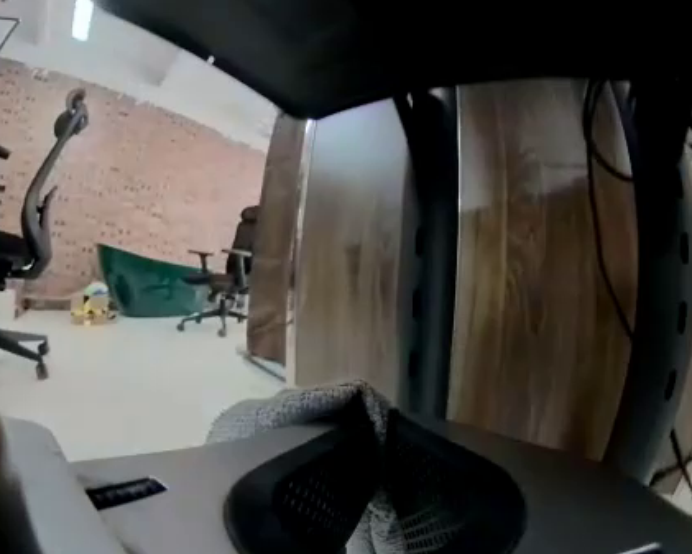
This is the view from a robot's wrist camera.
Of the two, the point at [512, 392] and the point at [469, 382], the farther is the point at [469, 382].
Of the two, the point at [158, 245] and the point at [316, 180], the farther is the point at [158, 245].
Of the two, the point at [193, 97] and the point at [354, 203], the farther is the point at [193, 97].
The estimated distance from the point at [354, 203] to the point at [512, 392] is four hundred eleven millimetres.
